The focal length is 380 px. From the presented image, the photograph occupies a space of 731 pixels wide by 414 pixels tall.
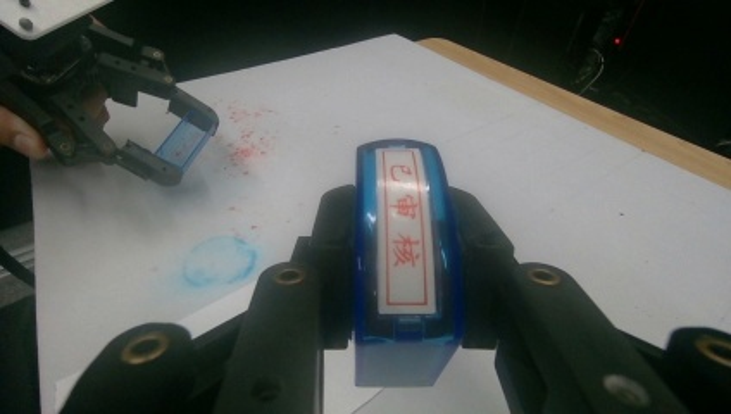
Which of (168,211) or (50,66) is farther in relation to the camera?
(168,211)

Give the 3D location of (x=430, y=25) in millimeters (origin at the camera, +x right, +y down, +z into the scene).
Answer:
(227, -631, 1296)

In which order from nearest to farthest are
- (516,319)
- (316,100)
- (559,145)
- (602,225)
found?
(516,319) → (602,225) → (559,145) → (316,100)

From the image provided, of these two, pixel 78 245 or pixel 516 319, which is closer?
pixel 516 319

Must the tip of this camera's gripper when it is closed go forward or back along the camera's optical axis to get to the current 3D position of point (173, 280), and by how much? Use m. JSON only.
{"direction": "forward", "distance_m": 0.131}

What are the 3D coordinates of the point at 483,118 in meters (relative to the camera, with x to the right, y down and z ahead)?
(0.129, -0.096, 0.406)

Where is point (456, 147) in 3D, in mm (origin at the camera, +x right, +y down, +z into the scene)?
(89, -58, 364)

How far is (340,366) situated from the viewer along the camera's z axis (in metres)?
0.20

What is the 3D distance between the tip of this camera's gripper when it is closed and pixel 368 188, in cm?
2.8

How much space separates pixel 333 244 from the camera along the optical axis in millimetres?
77

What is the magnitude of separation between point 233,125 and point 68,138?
16.7 cm

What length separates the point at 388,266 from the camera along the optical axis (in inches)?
3.14

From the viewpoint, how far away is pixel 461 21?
1315mm

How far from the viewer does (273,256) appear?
260 millimetres

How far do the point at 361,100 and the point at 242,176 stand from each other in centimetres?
17.5

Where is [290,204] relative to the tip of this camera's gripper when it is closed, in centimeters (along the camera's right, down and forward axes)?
(-6.8, -0.8, 18.7)

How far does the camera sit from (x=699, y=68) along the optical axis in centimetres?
136.0

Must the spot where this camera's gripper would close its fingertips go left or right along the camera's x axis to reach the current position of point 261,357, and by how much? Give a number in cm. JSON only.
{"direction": "left", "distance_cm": 2.3}

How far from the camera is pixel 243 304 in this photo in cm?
23.1

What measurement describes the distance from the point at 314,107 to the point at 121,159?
21.2cm

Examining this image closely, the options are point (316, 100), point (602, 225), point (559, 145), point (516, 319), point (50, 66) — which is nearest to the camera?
point (516, 319)

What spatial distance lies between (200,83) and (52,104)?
9.26 inches

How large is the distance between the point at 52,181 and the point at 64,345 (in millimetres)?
174

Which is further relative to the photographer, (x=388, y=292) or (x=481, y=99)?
(x=481, y=99)

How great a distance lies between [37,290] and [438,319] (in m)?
0.28

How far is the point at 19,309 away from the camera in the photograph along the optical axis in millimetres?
293

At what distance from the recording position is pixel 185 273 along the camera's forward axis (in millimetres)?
248
